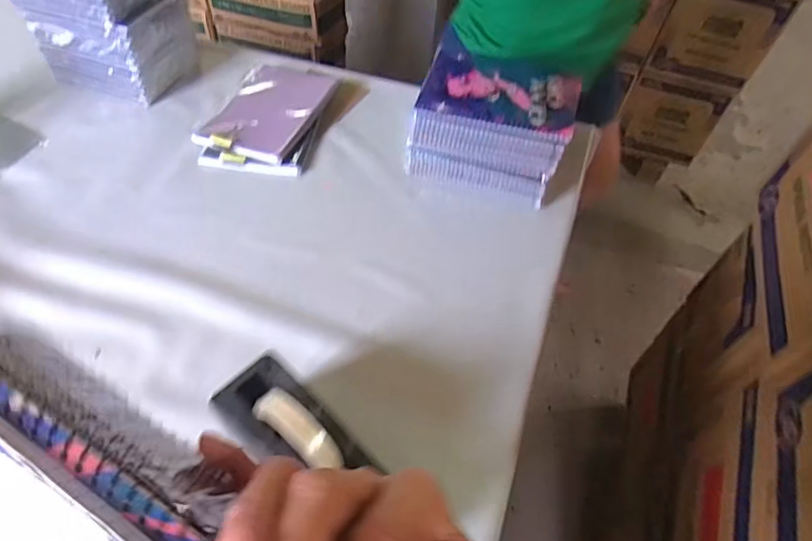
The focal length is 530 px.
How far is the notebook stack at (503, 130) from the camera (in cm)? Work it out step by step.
Endpoints: (416, 100), (573, 141)
True size ~ 22.2 cm
Size in pixels = sqrt((573 - 416)**2 + (141 - 100)**2) = 162 px
Depth = focal length * true size / size in pixels = 530 * 22.2 / 162 = 72.6 cm
